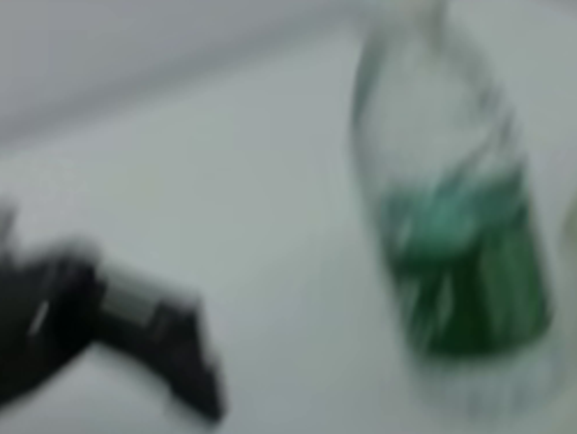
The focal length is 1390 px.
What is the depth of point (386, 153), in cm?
46.4
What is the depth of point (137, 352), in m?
0.44
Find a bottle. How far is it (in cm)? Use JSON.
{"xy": [439, 158], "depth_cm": 46.2}
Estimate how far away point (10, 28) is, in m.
0.87
